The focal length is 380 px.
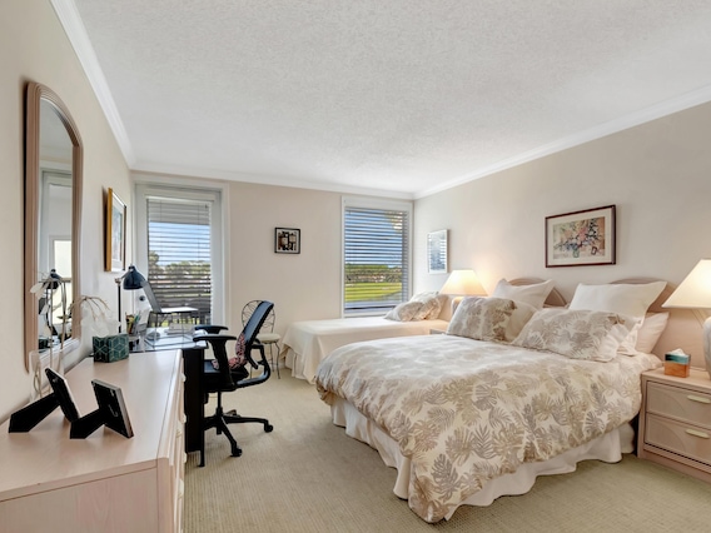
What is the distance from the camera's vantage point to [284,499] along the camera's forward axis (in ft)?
7.01

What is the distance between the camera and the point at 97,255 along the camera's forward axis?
2.56 metres

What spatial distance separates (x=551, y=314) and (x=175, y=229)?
4305 mm

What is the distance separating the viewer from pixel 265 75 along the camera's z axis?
249 centimetres

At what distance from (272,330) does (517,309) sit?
3090mm

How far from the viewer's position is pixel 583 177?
11.2 feet

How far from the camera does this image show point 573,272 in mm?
3512

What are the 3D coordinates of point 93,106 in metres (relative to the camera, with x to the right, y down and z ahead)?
(-1.68, -1.02, 2.50)

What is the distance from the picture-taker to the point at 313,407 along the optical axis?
3585mm

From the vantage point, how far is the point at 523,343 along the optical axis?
298 cm

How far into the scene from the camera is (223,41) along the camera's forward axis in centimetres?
214

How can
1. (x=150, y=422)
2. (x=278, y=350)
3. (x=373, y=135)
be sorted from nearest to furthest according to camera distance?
(x=150, y=422)
(x=373, y=135)
(x=278, y=350)

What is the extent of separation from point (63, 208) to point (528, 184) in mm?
3935

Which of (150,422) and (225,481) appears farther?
(225,481)

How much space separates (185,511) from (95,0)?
8.48 feet

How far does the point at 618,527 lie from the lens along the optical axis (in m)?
1.82

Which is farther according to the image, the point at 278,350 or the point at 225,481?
the point at 278,350

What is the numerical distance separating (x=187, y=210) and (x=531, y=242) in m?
4.12

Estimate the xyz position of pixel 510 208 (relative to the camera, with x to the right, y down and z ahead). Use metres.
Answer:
(1.76, -0.66, 4.21)

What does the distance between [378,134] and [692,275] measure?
2.61m

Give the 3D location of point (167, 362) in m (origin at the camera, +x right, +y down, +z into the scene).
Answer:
(-0.99, 0.50, 2.03)

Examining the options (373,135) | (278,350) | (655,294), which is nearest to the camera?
(655,294)

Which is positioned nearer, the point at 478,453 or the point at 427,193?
the point at 478,453
